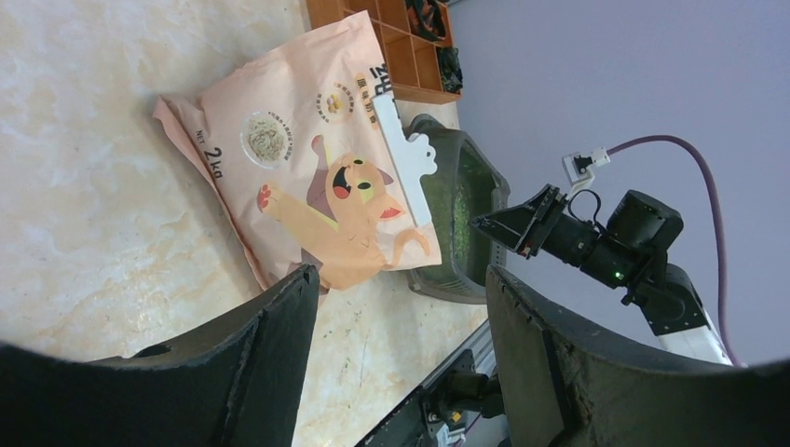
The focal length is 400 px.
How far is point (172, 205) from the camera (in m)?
0.341
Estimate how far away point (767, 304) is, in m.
0.706
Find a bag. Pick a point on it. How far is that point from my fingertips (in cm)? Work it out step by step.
Where the fingertips would meet: pixel (401, 276), depth ≈ 14.9 cm
Bag: pixel (275, 132), depth ≈ 36.4 cm
Ahead = object depth - fingertip depth = 36.4 - 14.9 = 21.5 cm
Right of the fingertips ≈ -11.5 cm
Down from the fingertips ≈ -10.2 cm
Distance = √(ahead² + right² + down²) = √(21.5² + (-11.5)² + (-10.2)²) = 26.4 cm
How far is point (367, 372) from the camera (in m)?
0.534
